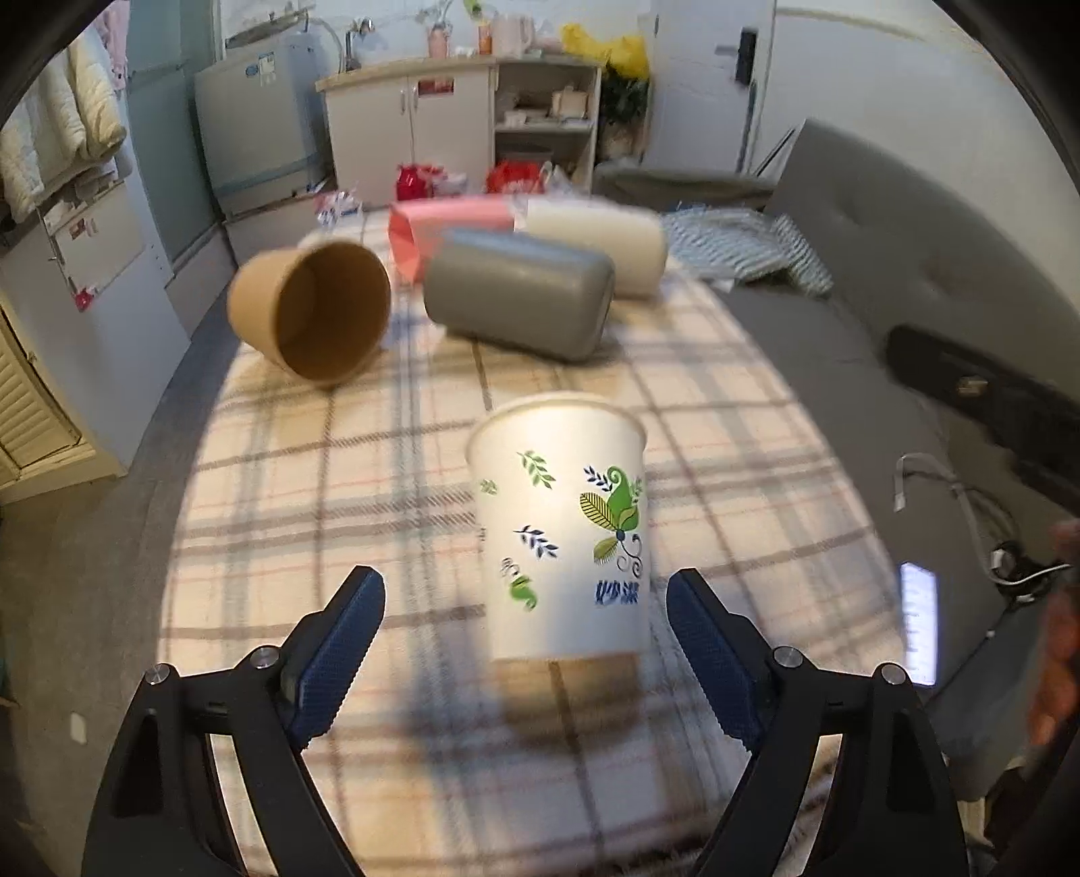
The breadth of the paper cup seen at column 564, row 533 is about 2.1 inches.
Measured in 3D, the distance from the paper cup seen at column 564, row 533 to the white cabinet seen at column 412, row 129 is 76.5 inches.
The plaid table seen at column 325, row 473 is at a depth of 7.9 inches.
